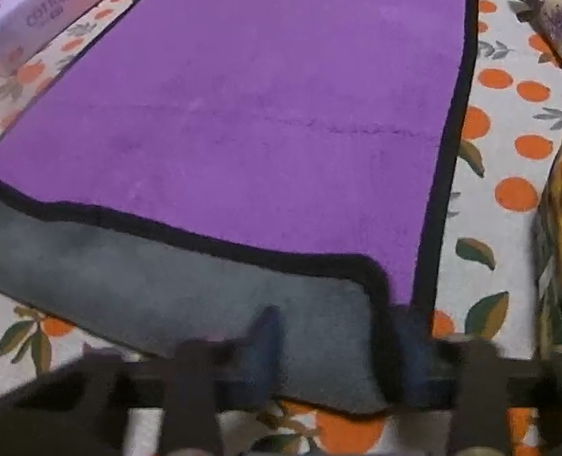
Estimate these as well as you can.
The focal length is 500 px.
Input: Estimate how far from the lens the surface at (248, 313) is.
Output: Roughly 0.180 metres
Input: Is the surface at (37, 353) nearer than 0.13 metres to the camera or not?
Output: No
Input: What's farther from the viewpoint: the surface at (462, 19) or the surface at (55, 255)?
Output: The surface at (462, 19)
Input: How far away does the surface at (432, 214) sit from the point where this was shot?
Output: Roughly 0.208 metres
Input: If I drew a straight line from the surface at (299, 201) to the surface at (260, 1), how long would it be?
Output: Roughly 0.213 metres
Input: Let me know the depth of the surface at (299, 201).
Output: Roughly 0.228 metres
